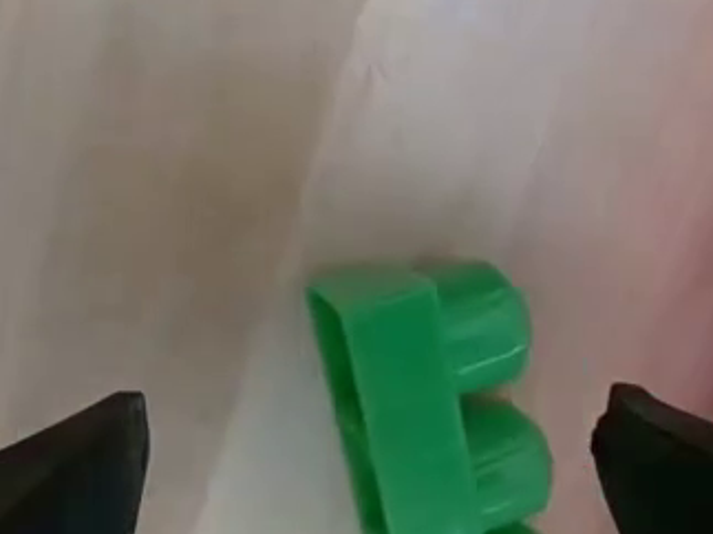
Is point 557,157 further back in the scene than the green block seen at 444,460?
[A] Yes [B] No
[A]
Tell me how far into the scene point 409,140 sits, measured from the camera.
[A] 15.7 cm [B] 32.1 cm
[A]
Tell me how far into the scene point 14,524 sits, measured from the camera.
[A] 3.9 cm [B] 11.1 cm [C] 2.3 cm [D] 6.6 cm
[D]
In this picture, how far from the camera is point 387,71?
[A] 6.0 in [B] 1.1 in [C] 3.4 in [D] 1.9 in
[A]
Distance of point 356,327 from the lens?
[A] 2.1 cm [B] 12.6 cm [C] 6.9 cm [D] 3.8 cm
[B]
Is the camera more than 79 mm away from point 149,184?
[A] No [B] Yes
[B]
